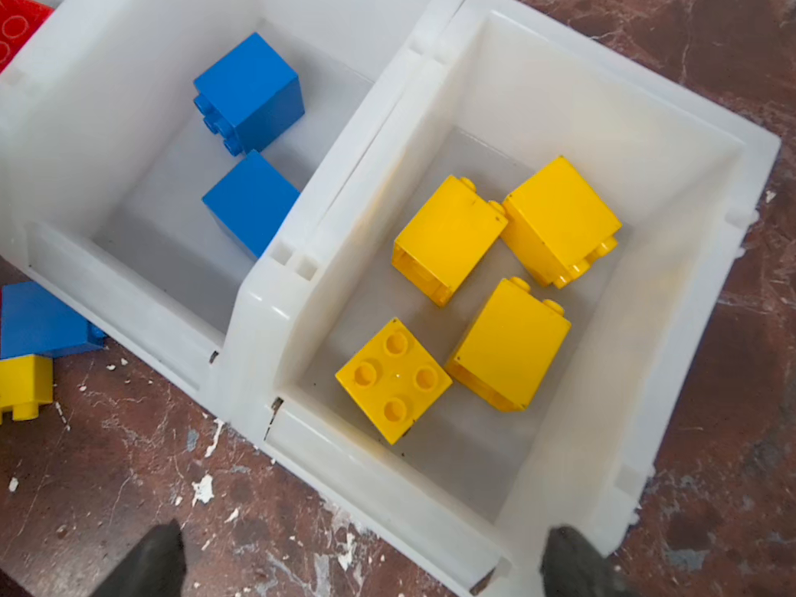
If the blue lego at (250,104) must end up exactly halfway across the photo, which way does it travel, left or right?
right
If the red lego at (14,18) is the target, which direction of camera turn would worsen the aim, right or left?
right
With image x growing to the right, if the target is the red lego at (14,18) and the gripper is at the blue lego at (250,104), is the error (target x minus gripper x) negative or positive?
negative
